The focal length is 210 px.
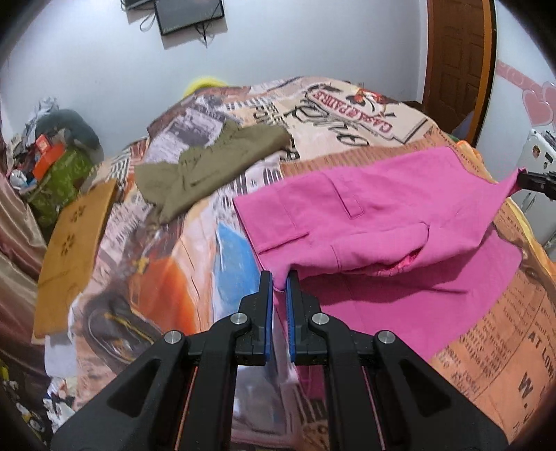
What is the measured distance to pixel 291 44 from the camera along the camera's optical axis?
110.6cm

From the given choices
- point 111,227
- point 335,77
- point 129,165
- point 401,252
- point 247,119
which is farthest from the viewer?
point 335,77

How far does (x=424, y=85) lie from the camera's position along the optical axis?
1.490 m

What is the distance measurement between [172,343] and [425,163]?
1.125 ft

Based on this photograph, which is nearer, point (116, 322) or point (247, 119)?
point (116, 322)

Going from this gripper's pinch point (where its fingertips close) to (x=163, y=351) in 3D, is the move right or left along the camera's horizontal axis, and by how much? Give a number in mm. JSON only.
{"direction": "left", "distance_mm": 42}

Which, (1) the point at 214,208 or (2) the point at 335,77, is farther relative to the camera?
(2) the point at 335,77

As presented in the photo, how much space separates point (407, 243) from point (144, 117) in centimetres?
160.5

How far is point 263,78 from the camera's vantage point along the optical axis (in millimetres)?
1253

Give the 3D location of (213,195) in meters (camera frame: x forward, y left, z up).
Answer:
(0.335, 0.106, 0.046)

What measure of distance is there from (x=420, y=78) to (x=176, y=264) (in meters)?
2.599

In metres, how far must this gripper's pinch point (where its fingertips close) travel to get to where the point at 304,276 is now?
0.018

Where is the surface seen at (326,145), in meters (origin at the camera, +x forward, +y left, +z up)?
(0.378, -0.088, 0.148)

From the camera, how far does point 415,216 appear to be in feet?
0.609

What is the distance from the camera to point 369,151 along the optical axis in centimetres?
35.6

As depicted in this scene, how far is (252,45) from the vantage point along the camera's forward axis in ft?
3.424

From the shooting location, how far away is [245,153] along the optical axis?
0.354 m

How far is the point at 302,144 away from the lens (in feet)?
1.262

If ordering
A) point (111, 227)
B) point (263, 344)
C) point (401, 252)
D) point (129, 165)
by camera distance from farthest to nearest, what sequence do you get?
1. point (129, 165)
2. point (111, 227)
3. point (401, 252)
4. point (263, 344)

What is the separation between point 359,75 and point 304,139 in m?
1.637

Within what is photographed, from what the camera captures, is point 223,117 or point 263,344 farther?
point 223,117

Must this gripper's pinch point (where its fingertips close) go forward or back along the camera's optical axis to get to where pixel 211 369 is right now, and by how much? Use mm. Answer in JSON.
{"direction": "back", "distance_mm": 77}

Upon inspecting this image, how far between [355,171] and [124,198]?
0.737 metres

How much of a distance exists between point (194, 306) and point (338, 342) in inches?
7.07

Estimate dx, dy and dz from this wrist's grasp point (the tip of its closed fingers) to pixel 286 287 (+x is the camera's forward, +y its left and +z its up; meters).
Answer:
(-0.017, -0.004, 0.000)

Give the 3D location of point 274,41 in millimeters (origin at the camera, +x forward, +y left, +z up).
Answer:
(1059, 34, 1237)

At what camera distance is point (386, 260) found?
14.2cm
